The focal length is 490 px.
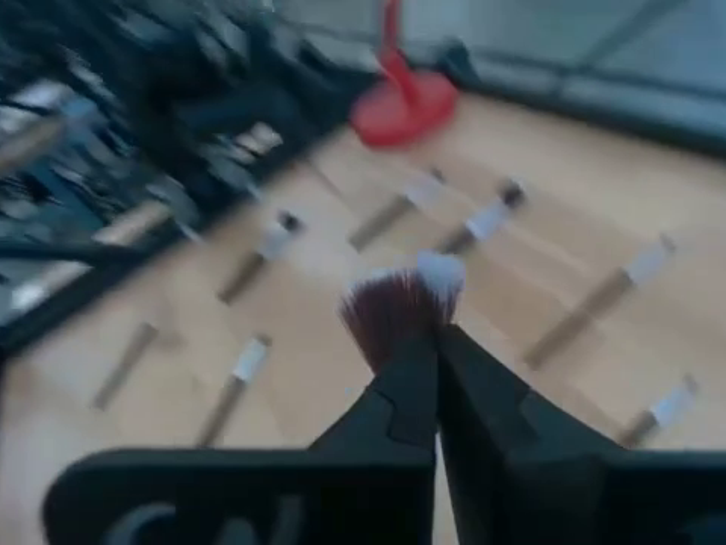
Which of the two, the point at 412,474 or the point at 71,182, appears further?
the point at 71,182

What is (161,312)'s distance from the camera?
634 millimetres

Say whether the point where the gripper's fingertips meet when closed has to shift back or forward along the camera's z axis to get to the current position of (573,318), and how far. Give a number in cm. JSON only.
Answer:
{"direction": "forward", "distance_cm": 26.8}

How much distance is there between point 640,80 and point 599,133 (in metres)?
1.917

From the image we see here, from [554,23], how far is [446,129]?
8.680ft

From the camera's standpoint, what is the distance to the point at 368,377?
0.423 m

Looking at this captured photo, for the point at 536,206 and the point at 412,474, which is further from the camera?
the point at 536,206

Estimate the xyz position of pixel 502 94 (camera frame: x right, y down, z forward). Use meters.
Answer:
(0.189, -0.240, 0.654)

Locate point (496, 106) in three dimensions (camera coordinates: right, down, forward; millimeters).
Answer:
(179, -221, 647)

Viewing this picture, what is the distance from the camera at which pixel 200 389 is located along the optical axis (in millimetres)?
502

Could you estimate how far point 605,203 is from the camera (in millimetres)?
446

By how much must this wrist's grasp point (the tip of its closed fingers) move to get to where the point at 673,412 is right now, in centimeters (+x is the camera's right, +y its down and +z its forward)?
(18.0, 7.0, 19.1)

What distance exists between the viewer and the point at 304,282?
21.80 inches

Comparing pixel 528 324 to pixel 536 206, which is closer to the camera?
pixel 528 324

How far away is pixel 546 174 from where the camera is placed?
0.509 meters

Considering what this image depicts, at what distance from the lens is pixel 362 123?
73.2cm

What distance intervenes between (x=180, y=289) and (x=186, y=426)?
22.9 centimetres

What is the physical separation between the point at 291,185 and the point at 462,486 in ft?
2.233

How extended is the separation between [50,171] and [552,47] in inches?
98.54

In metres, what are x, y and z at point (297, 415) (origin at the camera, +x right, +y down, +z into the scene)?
(-0.056, 0.122, 0.425)

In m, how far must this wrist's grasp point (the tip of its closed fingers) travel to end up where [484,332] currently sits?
0.309

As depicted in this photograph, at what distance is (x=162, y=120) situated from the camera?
23.50 inches

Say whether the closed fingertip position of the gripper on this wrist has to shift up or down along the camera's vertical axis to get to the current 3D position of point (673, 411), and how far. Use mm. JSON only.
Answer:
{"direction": "down", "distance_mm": 69}

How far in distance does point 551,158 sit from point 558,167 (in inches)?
0.79

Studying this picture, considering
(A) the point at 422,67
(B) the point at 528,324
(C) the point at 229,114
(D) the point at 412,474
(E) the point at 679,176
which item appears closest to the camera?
(D) the point at 412,474

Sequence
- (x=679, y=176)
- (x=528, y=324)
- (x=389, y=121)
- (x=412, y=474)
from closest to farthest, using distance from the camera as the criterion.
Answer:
(x=412, y=474)
(x=528, y=324)
(x=679, y=176)
(x=389, y=121)

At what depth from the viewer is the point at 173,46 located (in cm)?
48.0
